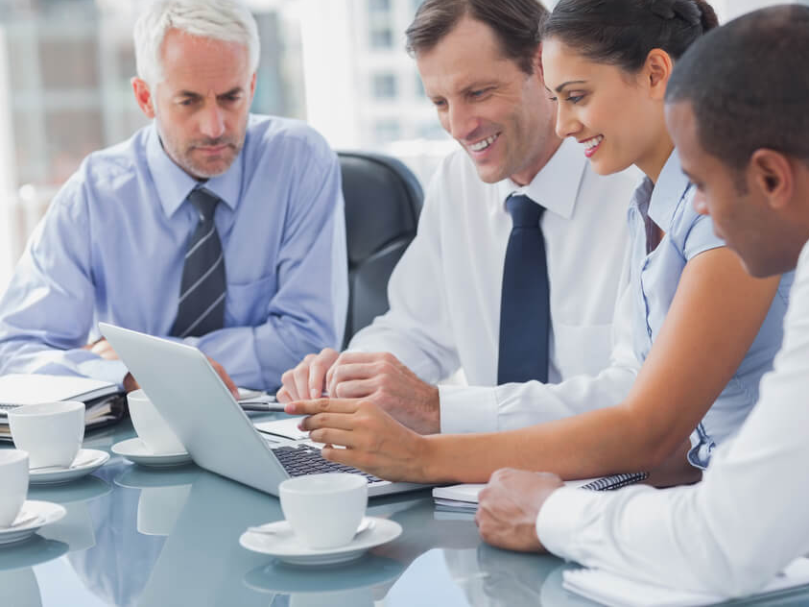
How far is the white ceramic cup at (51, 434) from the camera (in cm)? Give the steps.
Edge pixels: (9, 428), (85, 428)
True span ≈ 10.1 cm
Apparent span = 85 − 9 = 76 px
Focal length ≈ 2540 px
Distance from the camera = focal length × true span / apparent span = 2540 × 10.1 / 76 = 337.6 cm
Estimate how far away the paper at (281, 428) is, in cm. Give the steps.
Edge pixels: (253, 423), (308, 438)
True span ≈ 8.0 cm
Apparent span = √((308 − 253)² + (438 − 423)²) = 57 px
Distance from the camera = focal length × true span / apparent span = 2540 × 8.0 / 57 = 356.5 cm
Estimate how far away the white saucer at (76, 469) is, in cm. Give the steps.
Edge pixels: (29, 484), (108, 452)
True span ≈ 11.3 cm
Apparent span = √((108 − 29)² + (484 − 452)²) = 85 px
Distance from the camera = focal length × true span / apparent span = 2540 × 11.3 / 85 = 337.7 cm
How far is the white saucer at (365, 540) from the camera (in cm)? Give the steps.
Edge pixels: (238, 541), (401, 534)
True span ≈ 19.7 cm
Apparent span = √((401 − 238)² + (541 − 534)²) = 163 px
Distance from the camera = focal length × true span / apparent span = 2540 × 19.7 / 163 = 307.0 cm
